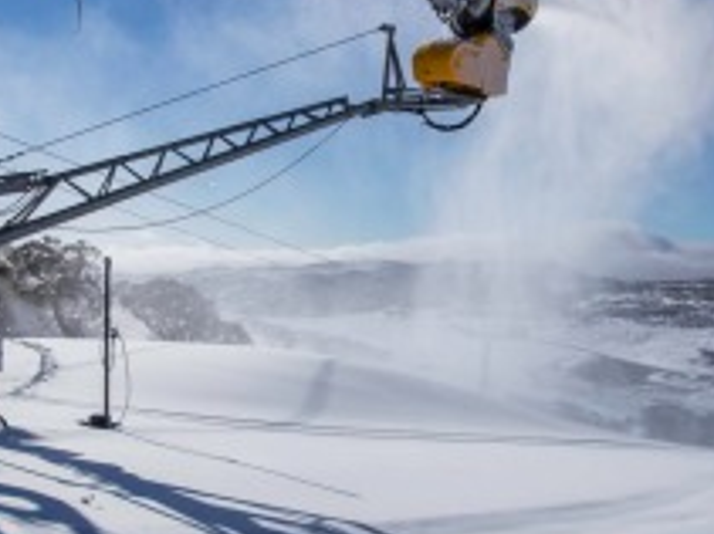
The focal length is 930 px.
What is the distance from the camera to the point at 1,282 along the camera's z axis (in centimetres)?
4426

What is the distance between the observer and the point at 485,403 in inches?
837

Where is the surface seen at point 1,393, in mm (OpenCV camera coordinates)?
(-6142, 2207, 16266)

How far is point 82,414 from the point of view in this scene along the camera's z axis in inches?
521

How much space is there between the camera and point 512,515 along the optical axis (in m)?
7.47

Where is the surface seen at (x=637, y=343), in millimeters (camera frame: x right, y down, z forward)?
(16818, 4579, 55309)

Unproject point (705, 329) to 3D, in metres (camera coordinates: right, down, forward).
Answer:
(23.40, 4.23, 61.96)

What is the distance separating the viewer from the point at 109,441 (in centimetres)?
997

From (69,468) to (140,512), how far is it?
1.98 m

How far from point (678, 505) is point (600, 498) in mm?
767

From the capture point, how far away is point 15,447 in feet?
29.7

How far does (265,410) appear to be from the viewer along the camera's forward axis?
17047 millimetres

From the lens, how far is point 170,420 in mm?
13467

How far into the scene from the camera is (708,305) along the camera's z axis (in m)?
70.7
